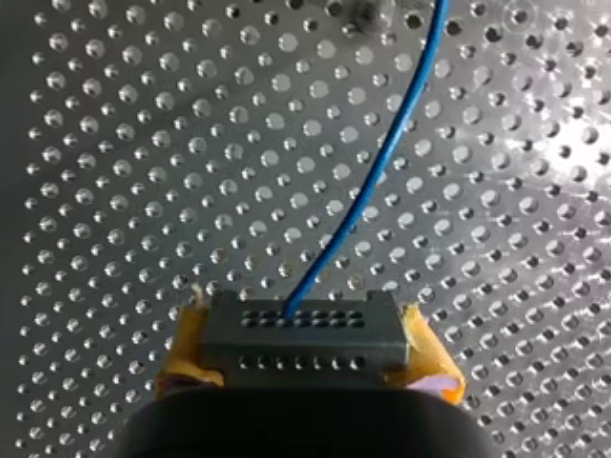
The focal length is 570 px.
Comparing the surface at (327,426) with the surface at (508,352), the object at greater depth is the surface at (508,352).
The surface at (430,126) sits 0.302 m from the camera.
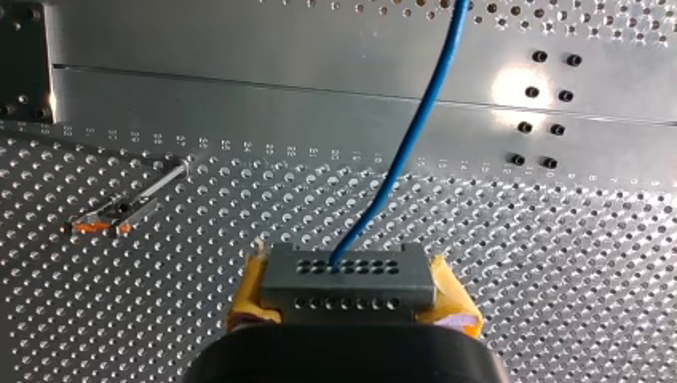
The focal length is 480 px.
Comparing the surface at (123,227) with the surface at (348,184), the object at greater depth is the surface at (348,184).
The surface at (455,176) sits 0.446 m from the camera.
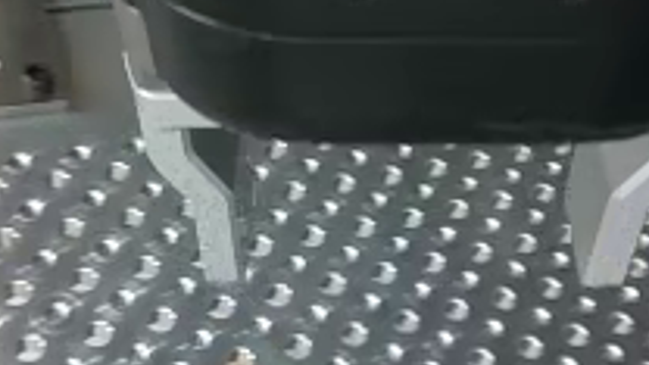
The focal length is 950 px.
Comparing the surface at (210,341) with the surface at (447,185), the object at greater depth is the surface at (447,185).
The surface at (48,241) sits 0.310 m from the camera.
